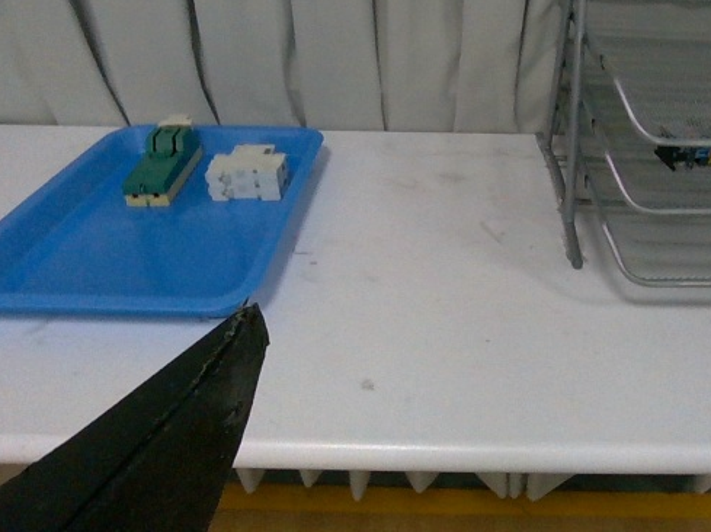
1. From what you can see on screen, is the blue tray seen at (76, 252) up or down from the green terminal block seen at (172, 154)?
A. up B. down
B
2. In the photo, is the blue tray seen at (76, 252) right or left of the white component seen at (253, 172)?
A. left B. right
A
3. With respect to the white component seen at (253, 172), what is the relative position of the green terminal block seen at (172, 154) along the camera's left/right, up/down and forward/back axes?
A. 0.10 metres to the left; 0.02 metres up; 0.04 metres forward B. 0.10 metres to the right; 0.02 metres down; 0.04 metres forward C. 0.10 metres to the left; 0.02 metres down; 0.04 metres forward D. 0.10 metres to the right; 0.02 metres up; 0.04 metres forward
A
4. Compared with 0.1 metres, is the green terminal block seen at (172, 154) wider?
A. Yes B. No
B
